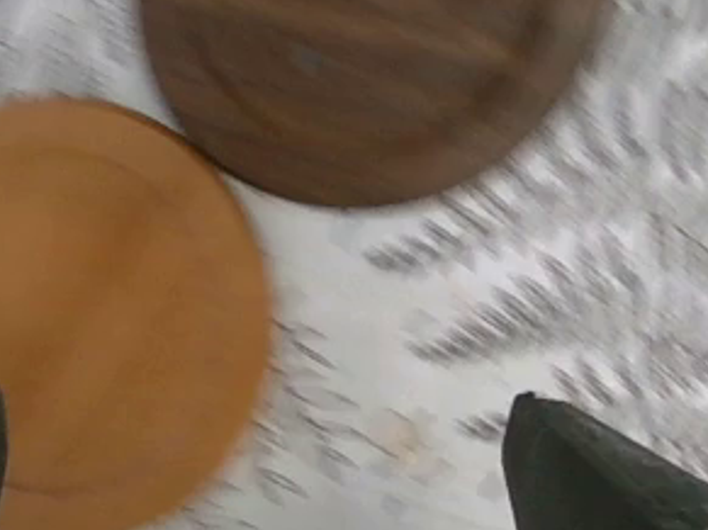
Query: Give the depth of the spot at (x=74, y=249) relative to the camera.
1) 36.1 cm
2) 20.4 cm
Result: 2
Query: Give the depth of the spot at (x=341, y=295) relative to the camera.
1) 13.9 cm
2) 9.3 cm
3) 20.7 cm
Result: 3
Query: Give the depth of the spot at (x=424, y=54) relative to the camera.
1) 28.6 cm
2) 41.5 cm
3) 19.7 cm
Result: 3
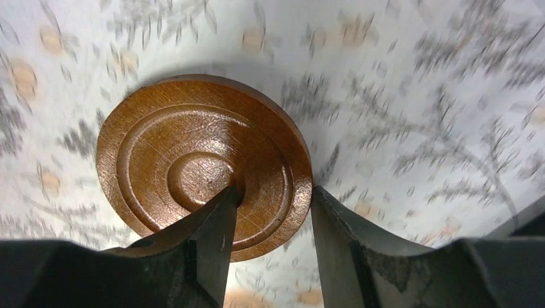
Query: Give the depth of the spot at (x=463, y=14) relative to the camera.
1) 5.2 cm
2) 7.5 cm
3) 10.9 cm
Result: 3
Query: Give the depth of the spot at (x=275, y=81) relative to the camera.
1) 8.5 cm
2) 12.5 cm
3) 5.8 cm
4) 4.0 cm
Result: 2
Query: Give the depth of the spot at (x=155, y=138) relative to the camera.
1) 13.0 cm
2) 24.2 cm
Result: 1
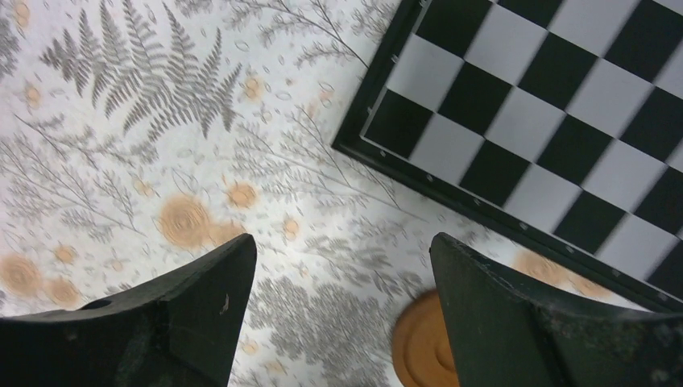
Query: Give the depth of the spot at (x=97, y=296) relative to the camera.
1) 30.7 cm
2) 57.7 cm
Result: 1
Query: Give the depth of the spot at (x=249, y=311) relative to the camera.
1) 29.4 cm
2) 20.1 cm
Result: 1
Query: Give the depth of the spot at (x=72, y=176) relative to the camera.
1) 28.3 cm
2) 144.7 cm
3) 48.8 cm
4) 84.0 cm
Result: 1
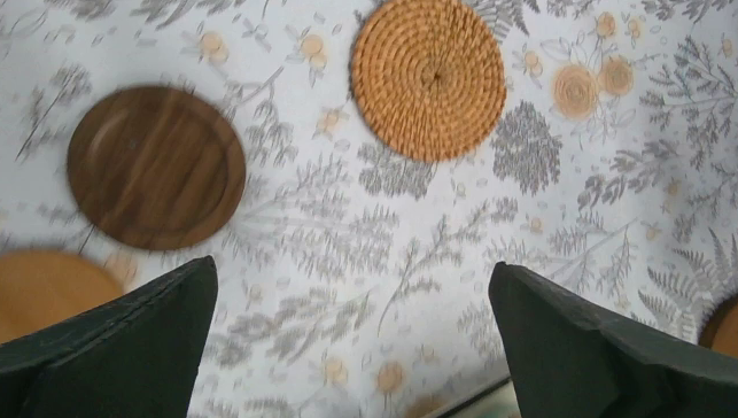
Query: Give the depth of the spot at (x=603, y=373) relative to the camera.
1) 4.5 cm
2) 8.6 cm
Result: 2
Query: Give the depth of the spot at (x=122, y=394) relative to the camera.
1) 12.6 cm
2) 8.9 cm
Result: 2
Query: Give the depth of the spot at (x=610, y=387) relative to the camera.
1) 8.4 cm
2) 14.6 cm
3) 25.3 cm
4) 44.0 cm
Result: 1
